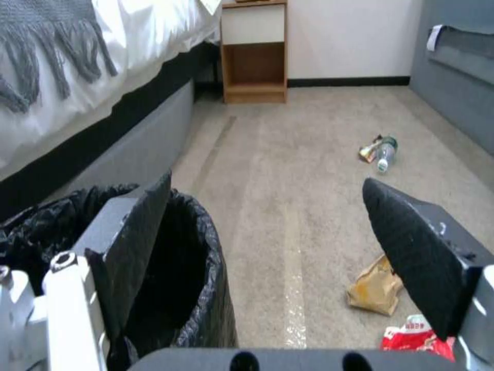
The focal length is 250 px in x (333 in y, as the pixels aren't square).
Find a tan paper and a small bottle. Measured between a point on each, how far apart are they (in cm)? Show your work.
Tan paper: at (376, 287), depth ≈ 51.5 cm
Small bottle: at (386, 151), depth ≈ 92.4 cm
Offset across the image ≈ 35.5 cm
Depth offset = 92.4 - 51.5 = 40.9 cm
Distance = sqrt(offset across the image^2 + depth offset^2) = sqrt(35.5^2 + 40.9^2) = 54.2 cm
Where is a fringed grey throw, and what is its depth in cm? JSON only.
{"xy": [64, 26], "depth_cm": 46.5}
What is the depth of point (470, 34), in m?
1.066
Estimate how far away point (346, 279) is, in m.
0.586
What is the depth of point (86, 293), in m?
0.072
